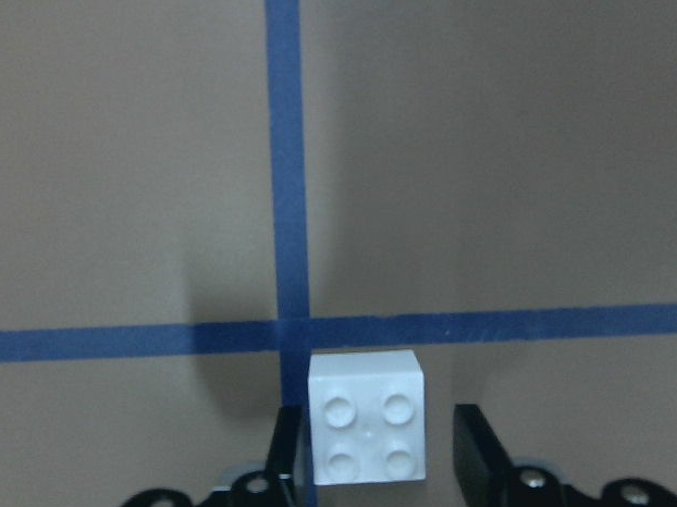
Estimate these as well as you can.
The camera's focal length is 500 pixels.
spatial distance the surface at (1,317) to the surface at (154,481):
2.8 in
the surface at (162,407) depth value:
6.3 in
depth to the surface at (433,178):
6.0 in
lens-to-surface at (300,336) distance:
6.2 in
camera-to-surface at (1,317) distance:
6.1 in
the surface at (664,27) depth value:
5.8 in
